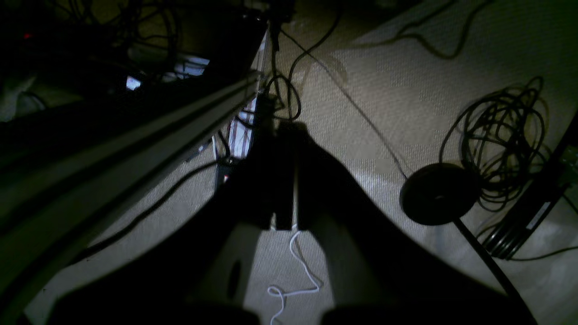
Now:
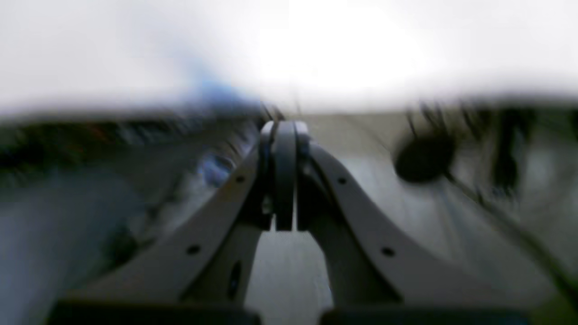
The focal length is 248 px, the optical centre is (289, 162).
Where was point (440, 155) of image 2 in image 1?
[455, 199]
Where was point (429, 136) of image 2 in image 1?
[453, 175]
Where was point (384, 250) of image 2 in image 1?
on the gripper
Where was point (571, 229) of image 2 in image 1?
[535, 299]
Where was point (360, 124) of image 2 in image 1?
[383, 136]
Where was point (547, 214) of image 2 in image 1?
[523, 281]
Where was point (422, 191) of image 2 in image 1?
[417, 228]
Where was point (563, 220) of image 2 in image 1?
[534, 289]
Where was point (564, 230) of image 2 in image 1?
[530, 298]
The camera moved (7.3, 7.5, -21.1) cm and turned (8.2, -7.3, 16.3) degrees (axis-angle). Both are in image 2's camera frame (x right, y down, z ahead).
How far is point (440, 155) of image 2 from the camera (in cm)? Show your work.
Same point in image 1: (455, 199)
Lens distortion: small
Corrected for the turn = (455, 199) rotated by (-8.2, 7.3, -16.3) degrees = (519, 182)
Parallax in x = 519 - 440 = 79 px
Pixels from centre = 519 - 289 = 230 px
Depth = (focal length × move right - pixels from centre × move ahead) / parallax = (248 × 7.3 - 230 × (-21.1)) / 79 = (1810.4 - (-4853)) / 79 = 6663.4 / 79 = 84.3 cm
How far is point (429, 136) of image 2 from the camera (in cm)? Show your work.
Same point in image 1: (453, 175)
Lens distortion: small
Corrected for the turn = (453, 175) rotated by (-8.2, 7.3, -16.3) degrees = (505, 157)
Parallax in x = 505 - 429 = 76 px
Pixels from centre = 505 - 289 = 216 px
Depth = (focal length × move right - pixels from centre × move ahead) / parallax = (248 × 7.3 - 216 × (-21.1)) / 76 = (1810.4 - (-4557.6)) / 76 = 6368 / 76 = 83.8 cm
